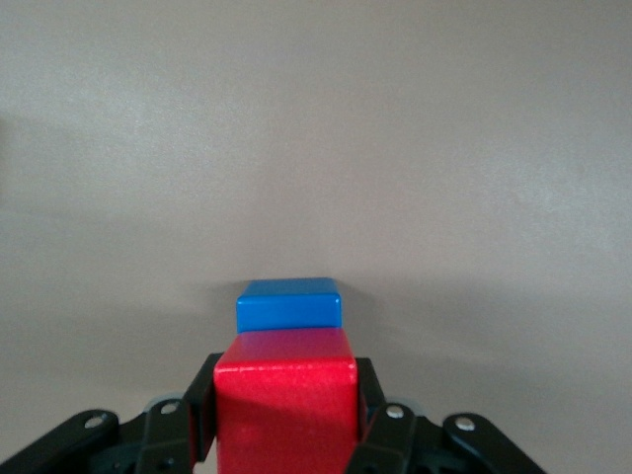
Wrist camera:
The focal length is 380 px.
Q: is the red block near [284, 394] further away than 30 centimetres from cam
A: no
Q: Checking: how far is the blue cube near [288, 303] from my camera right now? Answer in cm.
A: 18.1
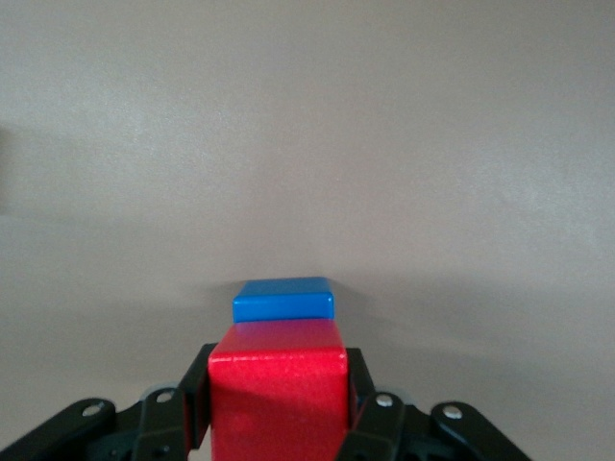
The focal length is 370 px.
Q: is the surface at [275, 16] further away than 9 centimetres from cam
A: yes
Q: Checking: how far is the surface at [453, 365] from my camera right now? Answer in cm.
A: 23.3
